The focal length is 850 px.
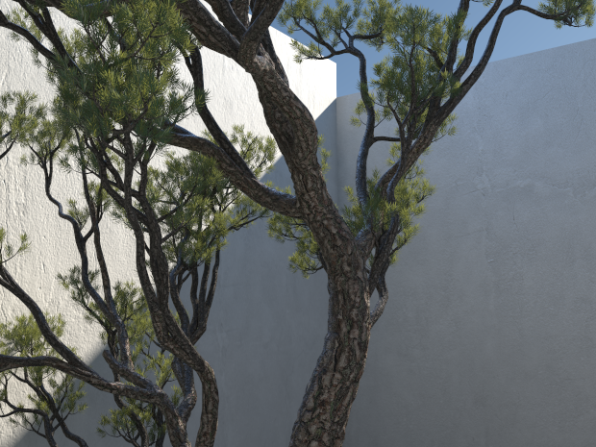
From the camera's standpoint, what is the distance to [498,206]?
211 inches

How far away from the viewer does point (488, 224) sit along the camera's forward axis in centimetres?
537

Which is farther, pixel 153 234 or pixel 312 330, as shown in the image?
pixel 312 330

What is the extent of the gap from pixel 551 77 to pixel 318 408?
354cm

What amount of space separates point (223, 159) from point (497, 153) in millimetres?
3106

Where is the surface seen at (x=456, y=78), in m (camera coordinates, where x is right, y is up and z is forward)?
(0.52, 0.47, 2.88)

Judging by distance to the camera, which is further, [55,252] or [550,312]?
[550,312]

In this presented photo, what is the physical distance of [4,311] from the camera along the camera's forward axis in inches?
140

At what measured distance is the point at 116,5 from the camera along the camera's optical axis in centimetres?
193

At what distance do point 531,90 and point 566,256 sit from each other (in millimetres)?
1047

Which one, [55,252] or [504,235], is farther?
[504,235]

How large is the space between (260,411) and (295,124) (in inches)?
116

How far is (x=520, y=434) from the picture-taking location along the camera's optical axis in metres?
5.06

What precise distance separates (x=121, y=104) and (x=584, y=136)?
376cm

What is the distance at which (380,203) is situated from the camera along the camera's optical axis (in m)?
2.78

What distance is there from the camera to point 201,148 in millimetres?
2696

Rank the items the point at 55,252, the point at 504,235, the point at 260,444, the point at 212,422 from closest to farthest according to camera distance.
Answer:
the point at 212,422 → the point at 55,252 → the point at 260,444 → the point at 504,235

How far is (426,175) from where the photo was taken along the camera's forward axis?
5664mm

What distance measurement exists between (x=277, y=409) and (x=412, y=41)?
9.92 feet

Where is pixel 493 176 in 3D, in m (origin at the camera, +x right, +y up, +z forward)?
(1.22, 0.29, 5.41)

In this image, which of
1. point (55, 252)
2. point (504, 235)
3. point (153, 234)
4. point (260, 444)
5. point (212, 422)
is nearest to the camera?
point (153, 234)

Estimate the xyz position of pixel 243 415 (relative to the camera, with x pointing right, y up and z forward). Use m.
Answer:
(-0.32, -1.12, 4.86)

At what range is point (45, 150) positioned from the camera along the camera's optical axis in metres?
3.44
